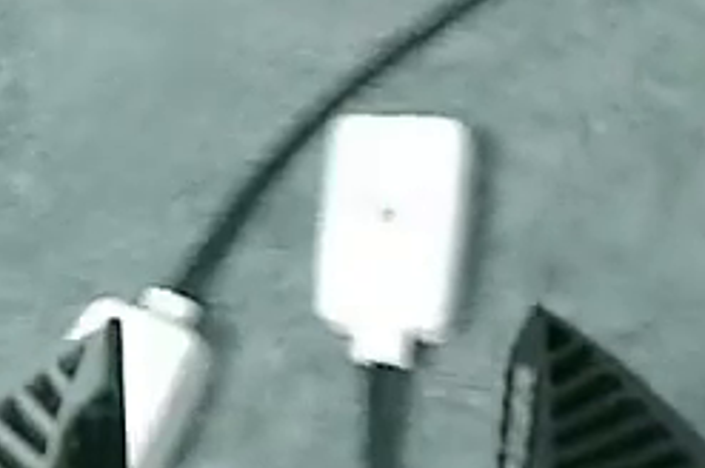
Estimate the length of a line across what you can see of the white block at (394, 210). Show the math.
Actual size ≈ 5.5 cm
Edge pixels: (384, 363), (401, 115)
Size in pixels = √((401 - 384)² + (363 - 115)²) = 249 px
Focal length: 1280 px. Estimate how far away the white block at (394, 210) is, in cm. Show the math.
Distance = focal length · actual size / size in pixels = 1280 · 5.5 / 249 = 28.3 cm
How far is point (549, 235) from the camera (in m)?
0.292
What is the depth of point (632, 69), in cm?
30.4
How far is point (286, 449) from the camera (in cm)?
28.5
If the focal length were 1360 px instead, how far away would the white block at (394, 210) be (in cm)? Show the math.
Distance = focal length · actual size / size in pixels = 1360 · 5.5 / 249 = 30.0 cm
